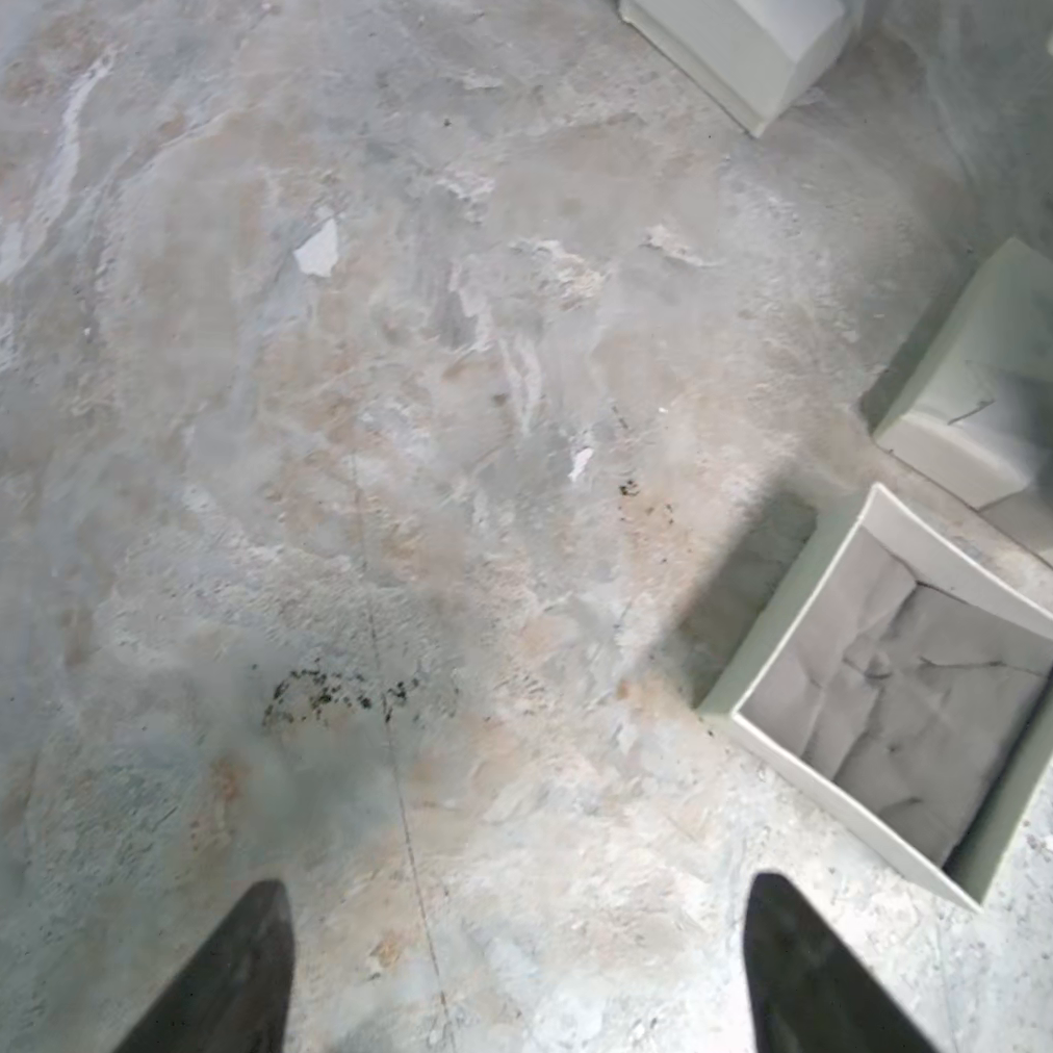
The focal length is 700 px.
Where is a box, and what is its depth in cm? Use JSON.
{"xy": [880, 517], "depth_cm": 20.0}
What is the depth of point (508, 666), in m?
0.208
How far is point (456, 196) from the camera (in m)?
0.243
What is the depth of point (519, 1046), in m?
0.186
